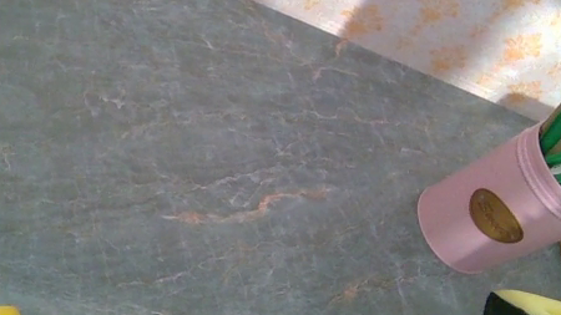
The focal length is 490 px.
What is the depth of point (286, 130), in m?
0.523
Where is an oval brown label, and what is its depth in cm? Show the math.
Location: (490, 214)
Edge pixels: (482, 231), (507, 206)
Apparent span = sqrt((507 - 482)^2 + (231 - 206)^2) = 35 px
True span: about 3.5 cm
Distance from the camera = focal length * true span / apparent span = 490 * 3.5 / 35 = 49.0 cm
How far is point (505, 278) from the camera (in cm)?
55.0
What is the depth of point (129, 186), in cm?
41.3
